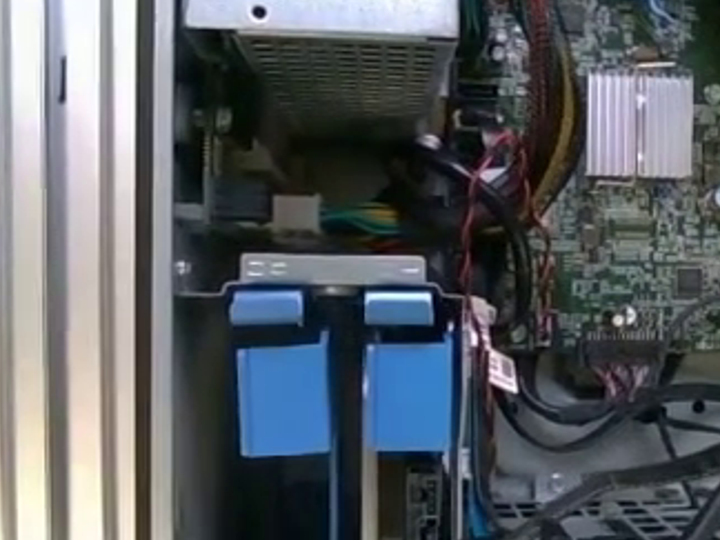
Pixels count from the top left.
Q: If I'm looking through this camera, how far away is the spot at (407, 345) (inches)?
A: It's about 8.4 in away.
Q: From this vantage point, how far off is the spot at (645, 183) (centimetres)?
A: Roughly 35.3 cm from the viewpoint.
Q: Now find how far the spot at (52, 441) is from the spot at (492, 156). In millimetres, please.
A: Just about 207 mm.
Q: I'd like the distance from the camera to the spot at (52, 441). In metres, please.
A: Somewhere near 0.360 m.
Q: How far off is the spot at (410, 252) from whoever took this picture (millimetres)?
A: The depth is 301 mm.
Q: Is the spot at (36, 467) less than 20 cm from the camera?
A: No.
